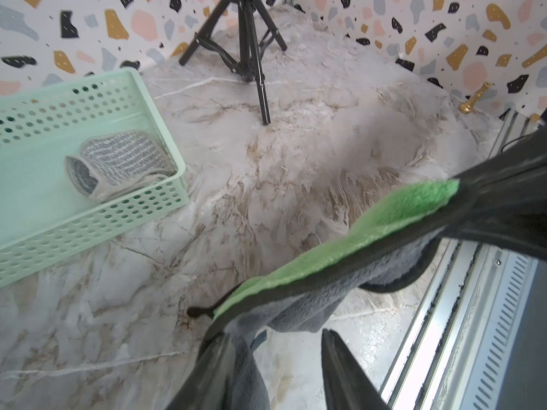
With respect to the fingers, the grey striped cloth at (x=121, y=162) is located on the left.
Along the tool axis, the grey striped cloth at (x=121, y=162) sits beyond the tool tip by 32 cm.
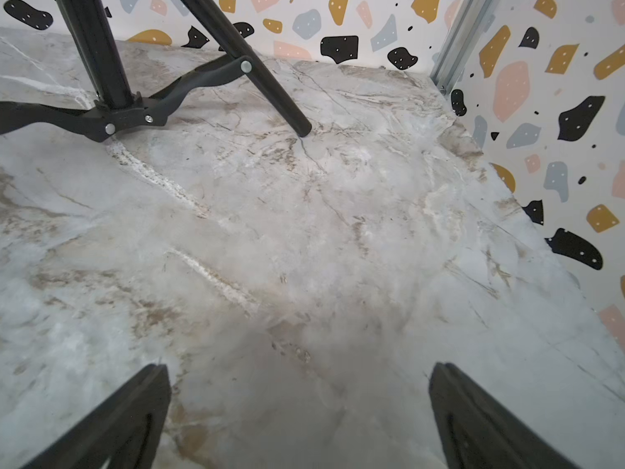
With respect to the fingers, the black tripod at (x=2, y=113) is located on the left.
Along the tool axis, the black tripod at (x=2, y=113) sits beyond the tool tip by 10 cm.
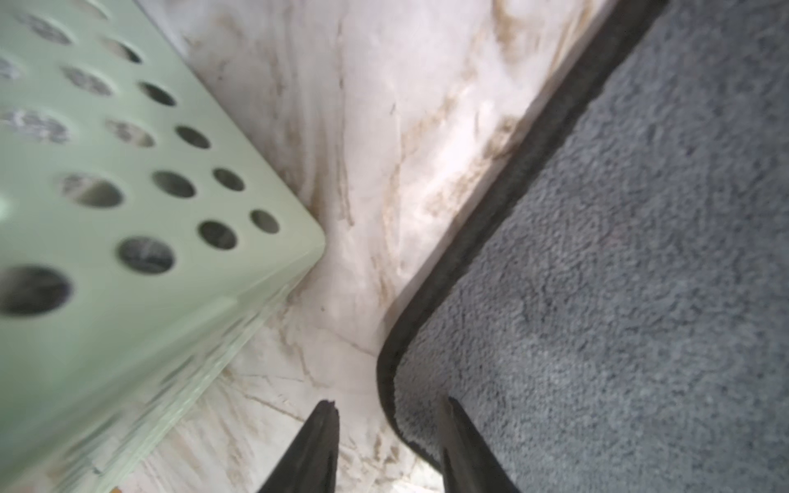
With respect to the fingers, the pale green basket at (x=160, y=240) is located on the left.
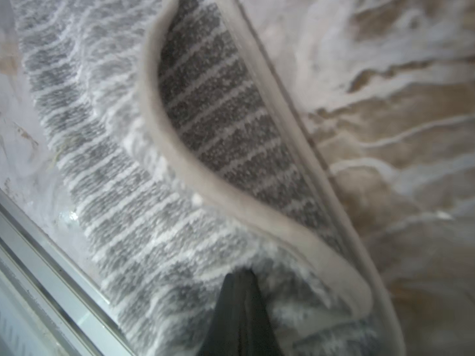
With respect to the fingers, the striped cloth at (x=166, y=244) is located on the left.
